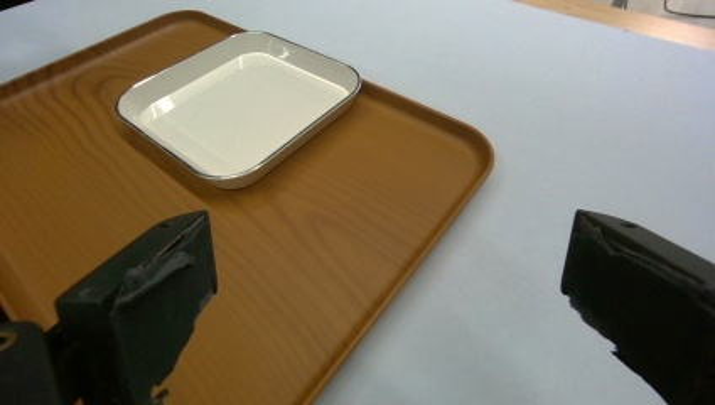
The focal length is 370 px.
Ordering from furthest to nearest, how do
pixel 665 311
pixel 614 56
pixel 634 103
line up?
pixel 614 56 → pixel 634 103 → pixel 665 311

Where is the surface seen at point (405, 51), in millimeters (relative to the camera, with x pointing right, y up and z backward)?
(46, 143, -348)

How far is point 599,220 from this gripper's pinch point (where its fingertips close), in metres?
0.055

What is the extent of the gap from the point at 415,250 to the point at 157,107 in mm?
240

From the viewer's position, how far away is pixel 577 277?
0.276ft

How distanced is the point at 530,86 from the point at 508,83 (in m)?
0.018

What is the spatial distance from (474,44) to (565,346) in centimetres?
28.1

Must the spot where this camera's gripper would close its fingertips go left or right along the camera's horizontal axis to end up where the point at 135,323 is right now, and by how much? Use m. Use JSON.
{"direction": "left", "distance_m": 0.046}

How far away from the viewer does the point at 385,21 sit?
388 millimetres

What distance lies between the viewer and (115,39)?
1.190 ft

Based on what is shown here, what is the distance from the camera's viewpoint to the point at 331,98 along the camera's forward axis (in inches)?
11.84

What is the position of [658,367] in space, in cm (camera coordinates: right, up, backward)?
(5.6, -3.0, -6.7)

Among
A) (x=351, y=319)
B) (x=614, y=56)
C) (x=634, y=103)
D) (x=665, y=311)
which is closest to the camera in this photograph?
(x=665, y=311)

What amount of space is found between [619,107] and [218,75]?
1.100ft

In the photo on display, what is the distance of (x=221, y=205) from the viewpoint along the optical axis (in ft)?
0.782

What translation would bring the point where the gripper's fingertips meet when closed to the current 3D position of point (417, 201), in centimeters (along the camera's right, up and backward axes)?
(3.0, 0.7, -12.1)

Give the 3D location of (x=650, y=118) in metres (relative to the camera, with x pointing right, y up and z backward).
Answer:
(0.221, 0.063, -0.274)

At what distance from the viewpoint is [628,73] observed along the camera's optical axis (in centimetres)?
31.1

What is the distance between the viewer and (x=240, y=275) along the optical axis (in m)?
0.207

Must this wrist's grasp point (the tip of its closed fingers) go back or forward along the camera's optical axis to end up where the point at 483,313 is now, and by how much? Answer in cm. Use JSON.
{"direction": "forward", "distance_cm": 7.7}

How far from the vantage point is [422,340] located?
183 mm

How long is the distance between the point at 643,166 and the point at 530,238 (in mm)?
107

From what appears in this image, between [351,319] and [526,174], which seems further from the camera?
[526,174]

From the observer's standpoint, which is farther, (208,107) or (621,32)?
(621,32)

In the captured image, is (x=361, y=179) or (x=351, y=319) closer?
(x=351, y=319)

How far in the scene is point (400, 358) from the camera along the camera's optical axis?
17.8 cm

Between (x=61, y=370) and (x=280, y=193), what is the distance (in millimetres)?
190
